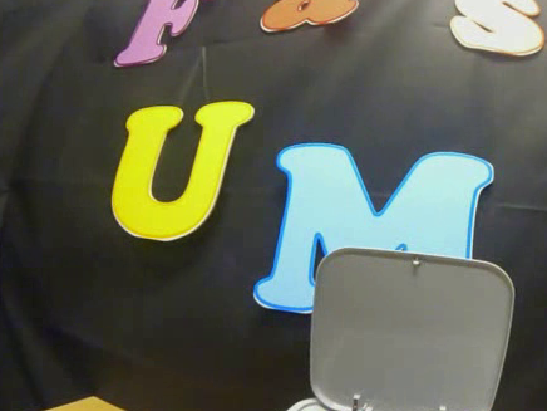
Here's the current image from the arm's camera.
1. Tell me the distance between the raised lid located at (412, 332) and the spot at (221, 377). (in millimetres) Leave out the unit.
455
2. Estimate the distance from the camera to the raised lid located at (412, 332). (in millimetres) Leave out the unit.
328
3. Tell me the distance from the camera to the spot at (111, 238). (in millimetres) Leave out the unit.
786
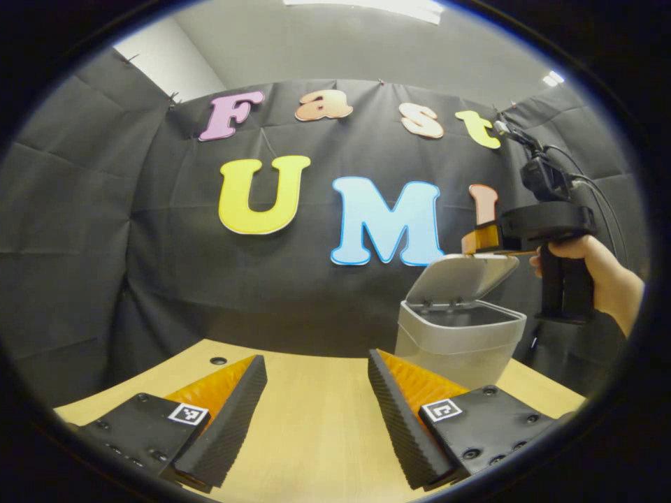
4. Tell me the distance between the garbage bin located at (458, 343) and the desk located at (300, 425). (in millimetres) Leave out the unit.
375
5. Estimate the distance from the camera to the spot at (279, 247). (in millimetres) Leave out the unit.
738
6. Tell me the distance from the camera to the garbage bin located at (458, 343). (in millimetres) Leave out the unit.
276
